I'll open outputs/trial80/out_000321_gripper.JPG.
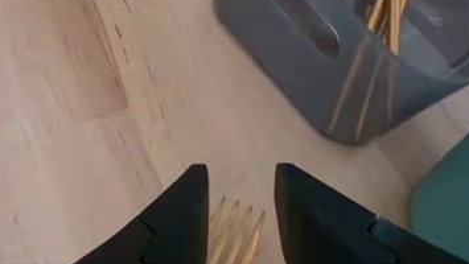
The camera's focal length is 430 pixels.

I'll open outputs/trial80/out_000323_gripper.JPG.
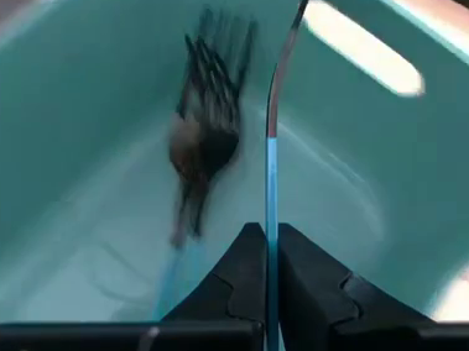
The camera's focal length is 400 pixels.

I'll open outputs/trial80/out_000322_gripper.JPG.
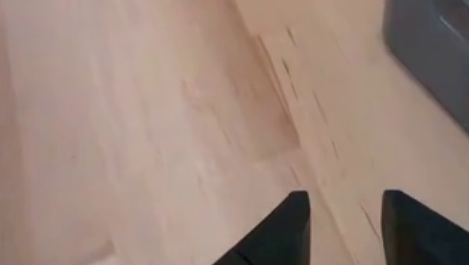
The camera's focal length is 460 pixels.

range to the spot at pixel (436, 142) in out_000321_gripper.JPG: 9.5in
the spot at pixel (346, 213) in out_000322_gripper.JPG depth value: 8.1in
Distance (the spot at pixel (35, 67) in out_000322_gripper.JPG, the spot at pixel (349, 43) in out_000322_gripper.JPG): 6.7in
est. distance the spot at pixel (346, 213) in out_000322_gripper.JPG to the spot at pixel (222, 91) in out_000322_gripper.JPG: 3.6in
